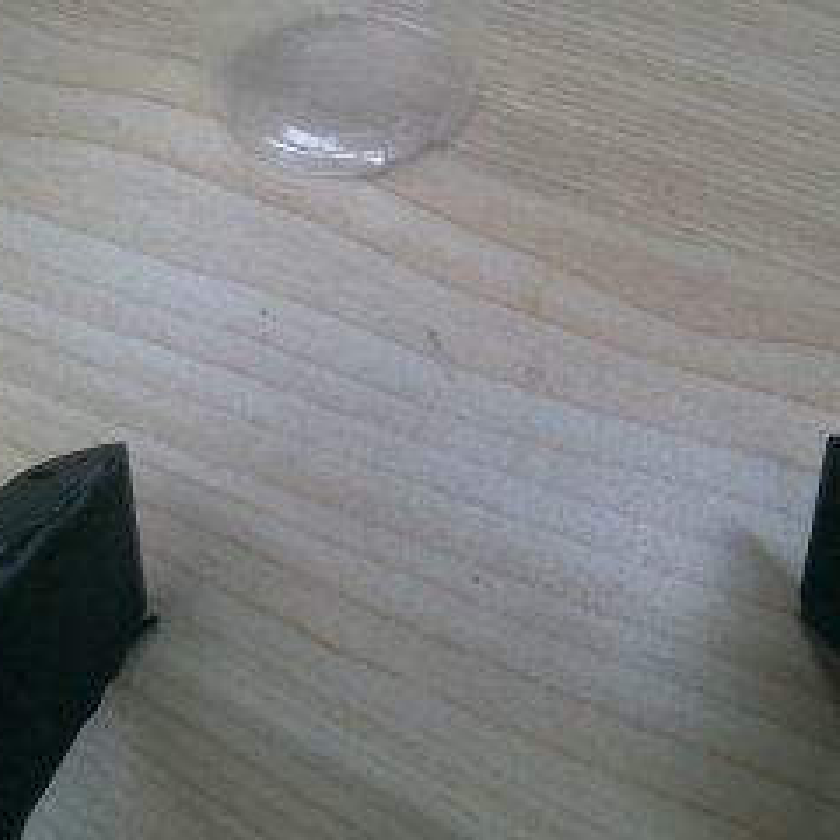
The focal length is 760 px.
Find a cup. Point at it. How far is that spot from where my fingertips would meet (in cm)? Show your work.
Where the fingertips would meet: at (468, 464), depth ≈ 11.2 cm
Cup: at (344, 75), depth ≈ 14.6 cm
Forward = object depth - fingertip depth = 14.6 - 11.2 = 3.4 cm
Right of the fingertips ≈ -2.1 cm
Down from the fingertips ≈ -7.3 cm
Distance = √(forward² + right² + down²) = √(3.4² + (-2.1)² + (-7.3)²) = 8.3 cm
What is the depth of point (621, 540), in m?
0.104
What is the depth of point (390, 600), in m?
0.101
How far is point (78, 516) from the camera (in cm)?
7.2
